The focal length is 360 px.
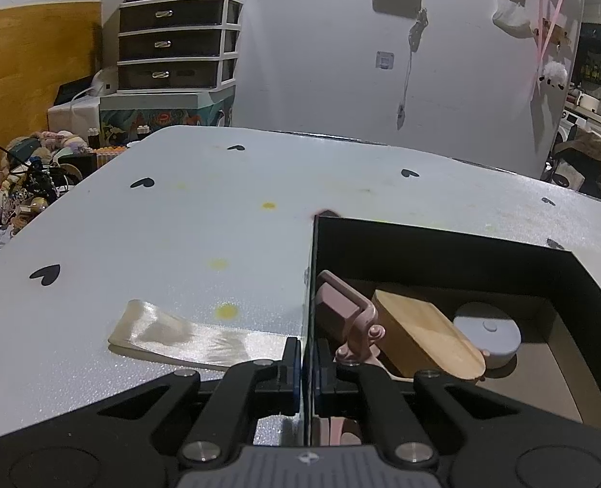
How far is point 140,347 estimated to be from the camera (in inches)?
7.42

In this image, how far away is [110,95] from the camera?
86.8cm

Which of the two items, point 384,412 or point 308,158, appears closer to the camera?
point 384,412

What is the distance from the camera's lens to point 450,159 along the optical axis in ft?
1.863

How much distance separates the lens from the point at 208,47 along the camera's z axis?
0.844 m

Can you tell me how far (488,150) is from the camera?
1080mm

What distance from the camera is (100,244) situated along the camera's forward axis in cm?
27.8

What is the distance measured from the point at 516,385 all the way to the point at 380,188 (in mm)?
289

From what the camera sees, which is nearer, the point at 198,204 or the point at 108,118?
the point at 198,204

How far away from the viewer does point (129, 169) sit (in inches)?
16.50

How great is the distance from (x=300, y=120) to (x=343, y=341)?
1.050 metres

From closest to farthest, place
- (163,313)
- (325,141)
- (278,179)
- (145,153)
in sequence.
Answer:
(163,313), (278,179), (145,153), (325,141)

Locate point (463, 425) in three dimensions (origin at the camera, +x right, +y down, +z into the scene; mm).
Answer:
(34, 37, 63)

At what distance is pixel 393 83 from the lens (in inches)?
40.59

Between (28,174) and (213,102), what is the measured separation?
0.534m

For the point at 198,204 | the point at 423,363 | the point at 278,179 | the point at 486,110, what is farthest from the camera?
the point at 486,110

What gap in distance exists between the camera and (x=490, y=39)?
886mm

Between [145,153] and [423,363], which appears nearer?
[423,363]

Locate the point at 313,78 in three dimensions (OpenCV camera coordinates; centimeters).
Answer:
(3.8, -52.8, 106.0)

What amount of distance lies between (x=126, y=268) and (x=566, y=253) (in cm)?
33.0

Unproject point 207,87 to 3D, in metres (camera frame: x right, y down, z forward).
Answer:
(-0.255, -0.430, 0.900)

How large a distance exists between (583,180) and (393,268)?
1.184 m

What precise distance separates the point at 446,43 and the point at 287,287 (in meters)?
1.047
